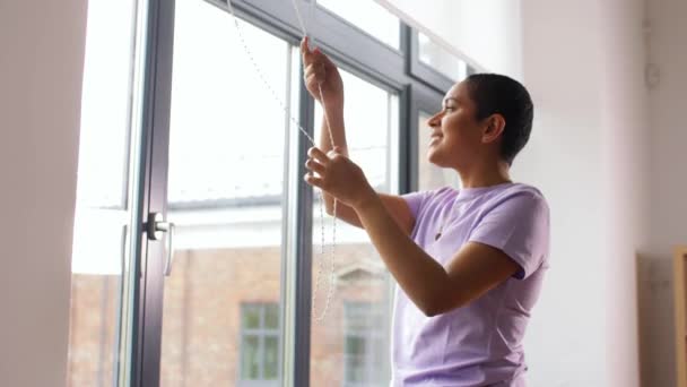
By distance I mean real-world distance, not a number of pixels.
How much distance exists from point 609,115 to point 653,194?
600 millimetres

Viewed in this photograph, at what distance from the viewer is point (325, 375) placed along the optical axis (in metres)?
2.43

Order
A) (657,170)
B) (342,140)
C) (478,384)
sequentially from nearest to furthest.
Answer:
(478,384) < (342,140) < (657,170)

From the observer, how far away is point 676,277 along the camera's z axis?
9.82 feet

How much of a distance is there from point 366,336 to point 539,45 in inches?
49.2

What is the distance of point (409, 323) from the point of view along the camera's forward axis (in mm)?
1378

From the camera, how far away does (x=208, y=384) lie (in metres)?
2.49

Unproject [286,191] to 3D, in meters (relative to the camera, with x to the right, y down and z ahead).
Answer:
(-0.15, 0.00, 2.17)

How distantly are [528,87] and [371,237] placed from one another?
2029 mm

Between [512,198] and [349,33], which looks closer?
[512,198]

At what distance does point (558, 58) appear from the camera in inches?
120

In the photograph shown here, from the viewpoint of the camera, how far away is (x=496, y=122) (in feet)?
4.88

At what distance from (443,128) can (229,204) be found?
1487mm

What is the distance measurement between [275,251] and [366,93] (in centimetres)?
57

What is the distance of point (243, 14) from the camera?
1905 mm

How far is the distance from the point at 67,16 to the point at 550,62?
89.5 inches

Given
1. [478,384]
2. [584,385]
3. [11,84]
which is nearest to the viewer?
[11,84]

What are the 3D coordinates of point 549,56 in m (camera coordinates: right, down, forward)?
(0.76, -0.51, 3.06)

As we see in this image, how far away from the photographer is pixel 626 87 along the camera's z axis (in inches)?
128

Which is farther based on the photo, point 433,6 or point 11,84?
point 433,6

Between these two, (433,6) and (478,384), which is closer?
(478,384)

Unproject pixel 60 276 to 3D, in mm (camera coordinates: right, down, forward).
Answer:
(-362, 106, 1062)

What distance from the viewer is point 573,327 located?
293cm
